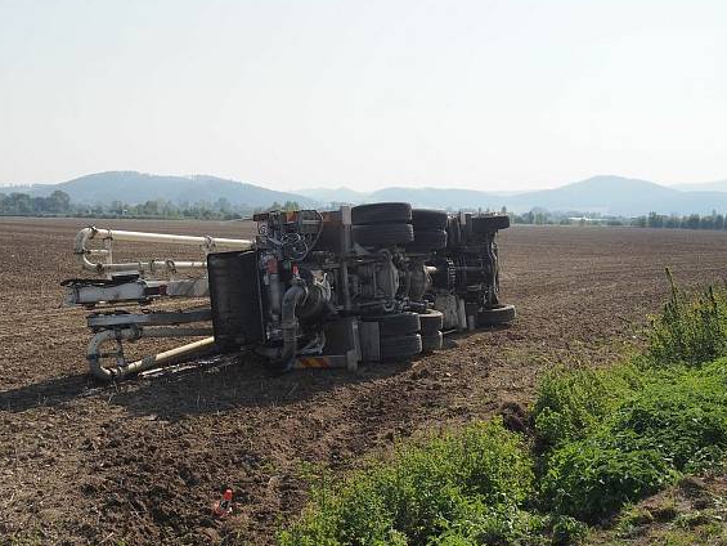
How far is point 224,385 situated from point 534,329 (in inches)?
278

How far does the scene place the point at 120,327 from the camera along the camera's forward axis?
10296 mm

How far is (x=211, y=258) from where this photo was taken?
10.9 m

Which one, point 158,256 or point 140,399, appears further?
point 158,256

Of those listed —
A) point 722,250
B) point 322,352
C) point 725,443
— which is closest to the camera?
point 725,443

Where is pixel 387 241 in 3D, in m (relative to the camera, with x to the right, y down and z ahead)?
(0.36, -0.46, 11.88)

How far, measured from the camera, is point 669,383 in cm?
936

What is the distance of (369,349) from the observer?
1184 centimetres

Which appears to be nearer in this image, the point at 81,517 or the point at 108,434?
the point at 81,517

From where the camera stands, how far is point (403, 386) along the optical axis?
10708 mm

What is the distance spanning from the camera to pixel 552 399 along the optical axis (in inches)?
345

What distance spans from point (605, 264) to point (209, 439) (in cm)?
2896

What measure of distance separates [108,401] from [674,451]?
20.1 ft

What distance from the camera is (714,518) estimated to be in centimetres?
558

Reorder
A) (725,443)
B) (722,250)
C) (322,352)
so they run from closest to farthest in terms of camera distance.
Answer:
(725,443)
(322,352)
(722,250)

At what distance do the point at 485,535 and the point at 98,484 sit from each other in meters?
3.22

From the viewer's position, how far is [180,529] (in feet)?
19.9

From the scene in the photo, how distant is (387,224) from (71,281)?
178 inches

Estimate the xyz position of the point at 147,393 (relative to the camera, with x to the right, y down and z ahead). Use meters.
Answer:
(-2.65, 1.48, 9.80)

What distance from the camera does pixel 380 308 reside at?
481 inches

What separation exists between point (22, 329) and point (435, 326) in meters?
7.36

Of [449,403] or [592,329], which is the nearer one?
[449,403]

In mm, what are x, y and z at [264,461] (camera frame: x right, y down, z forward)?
(-932, 1773, 7532)
